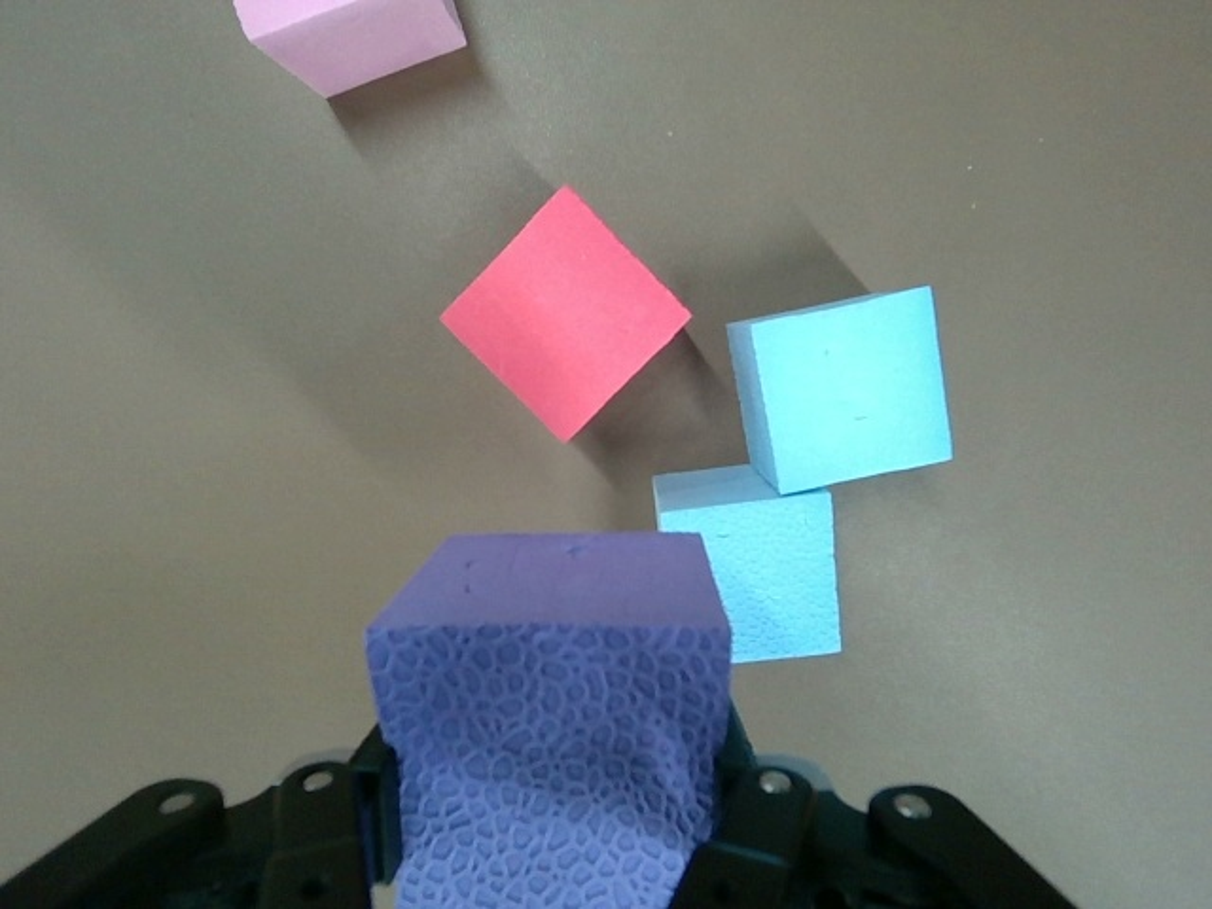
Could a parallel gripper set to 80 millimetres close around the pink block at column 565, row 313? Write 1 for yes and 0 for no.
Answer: 1
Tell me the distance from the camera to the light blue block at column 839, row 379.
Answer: 247 millimetres
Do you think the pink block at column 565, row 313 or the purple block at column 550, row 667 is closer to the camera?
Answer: The purple block
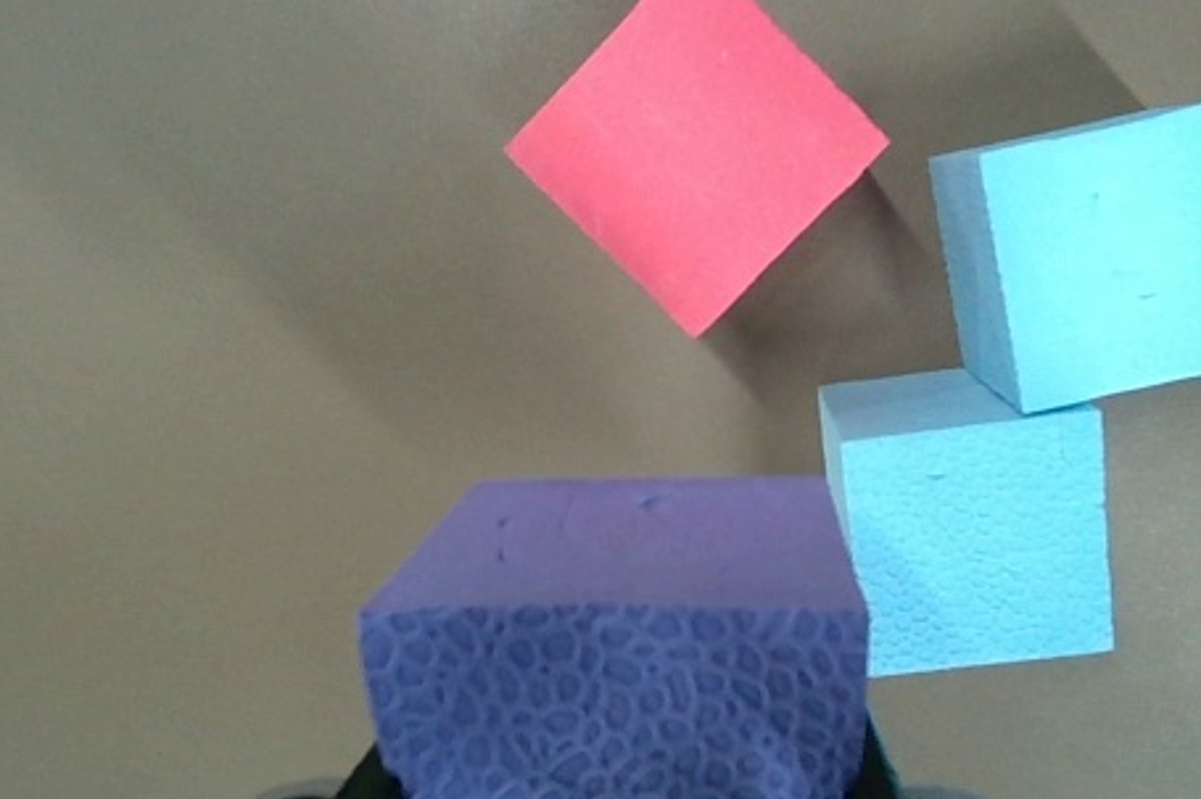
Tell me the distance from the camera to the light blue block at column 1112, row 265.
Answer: 225 millimetres
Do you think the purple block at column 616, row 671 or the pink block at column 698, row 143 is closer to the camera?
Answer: The purple block
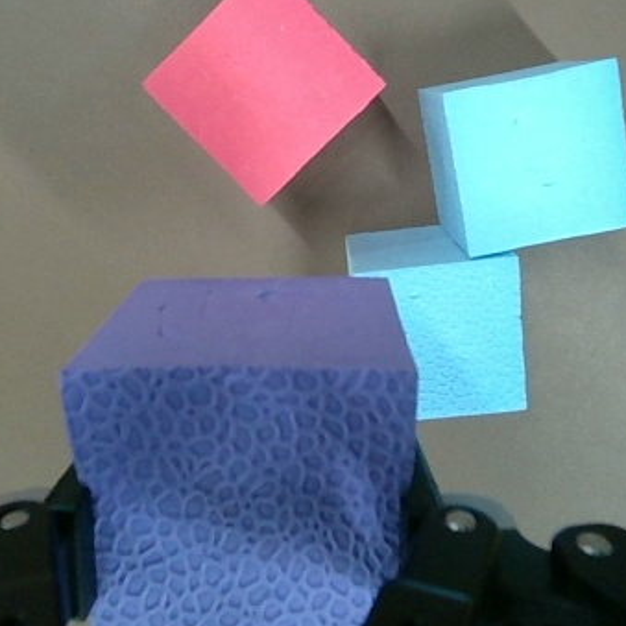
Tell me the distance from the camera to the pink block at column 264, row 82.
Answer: 247 millimetres
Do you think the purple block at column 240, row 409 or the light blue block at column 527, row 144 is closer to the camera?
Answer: The purple block
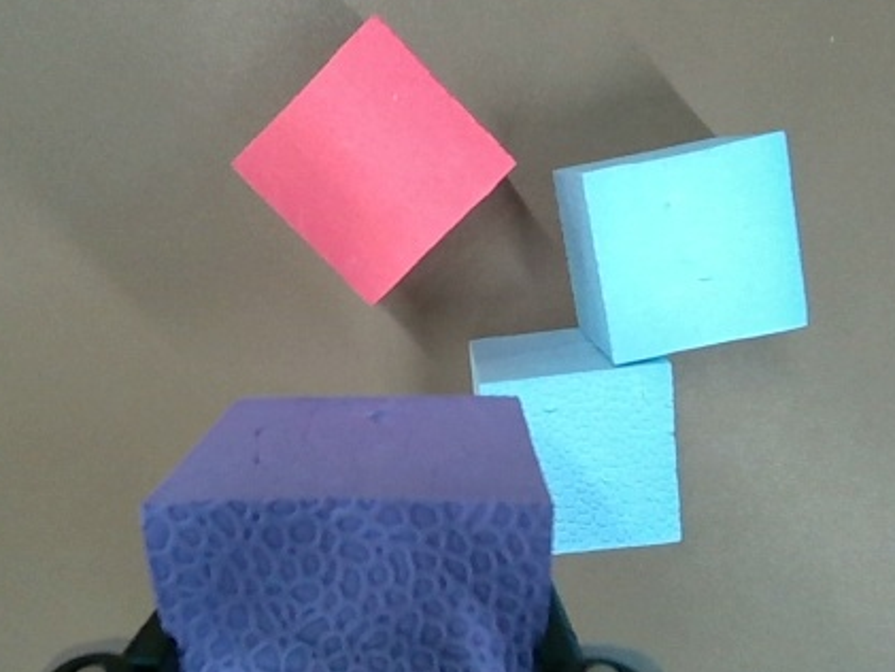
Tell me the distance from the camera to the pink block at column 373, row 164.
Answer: 244 millimetres
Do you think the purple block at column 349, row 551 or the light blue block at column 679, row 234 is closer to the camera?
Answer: The purple block
